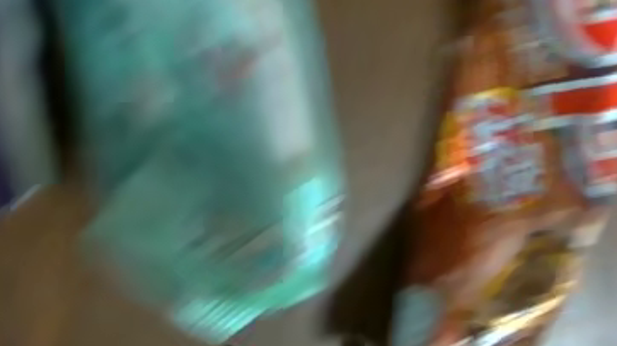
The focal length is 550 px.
Range to point column 29, row 334?
(A) 59.8 cm
(B) 23.5 cm
(C) 14.7 cm
(D) 37.5 cm
Answer: (C)
Relative to the blurred green packet at column 234, row 140, how far back does the glossy red snack packet at column 539, row 140 sit?
(A) 0.9 cm
(B) 3.4 cm
(C) 2.2 cm
(D) 1.4 cm
Answer: (B)
How far into the scene is point column 447, row 276, counting from the camera?
(A) 31.0 cm
(B) 14.7 cm
(C) 137.8 cm
(D) 65.4 cm
Answer: (B)
What distance is there between the blurred green packet at column 234, row 140 and point column 62, row 316?
(A) 38.4 cm
(B) 84.4 cm
(C) 17.5 cm
(D) 8.0 cm
Answer: (D)
Length of the straight line joining the glossy red snack packet at column 539, row 140 and point column 29, row 334?
(A) 8.0 cm
(B) 14.6 cm
Answer: (B)
What's the as-the-crow-flies distance from point column 447, row 276 to point column 488, row 215?
(A) 2.0 cm
(B) 3.9 cm
Answer: (A)
Compared with point column 210, row 220, is point column 62, row 316 closer to the camera?
(A) No
(B) Yes
Answer: (A)
